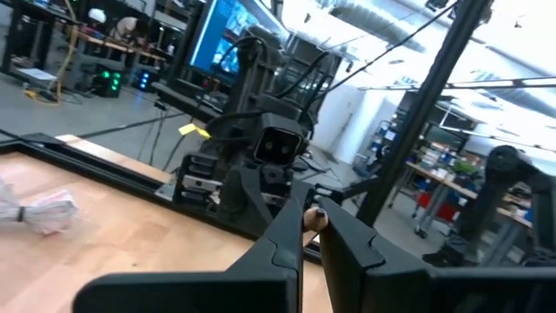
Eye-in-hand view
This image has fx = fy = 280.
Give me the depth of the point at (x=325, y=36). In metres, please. Approximately 5.21 m
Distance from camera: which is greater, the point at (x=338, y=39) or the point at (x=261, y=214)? The point at (x=338, y=39)
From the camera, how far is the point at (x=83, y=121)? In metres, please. Approximately 3.23 m
